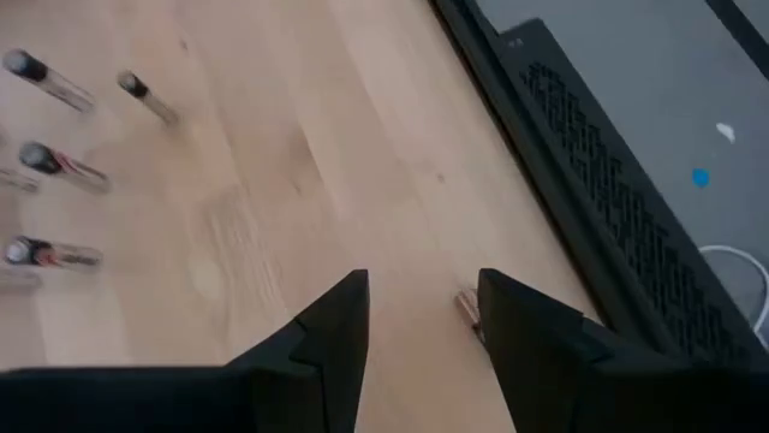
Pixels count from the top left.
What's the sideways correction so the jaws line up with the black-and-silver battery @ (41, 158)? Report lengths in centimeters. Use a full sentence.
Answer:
The side-to-side move that centers the gripper on the black-and-silver battery @ (41, 158) is 19.1 cm left.
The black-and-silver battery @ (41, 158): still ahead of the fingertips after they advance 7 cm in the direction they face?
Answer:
Yes.
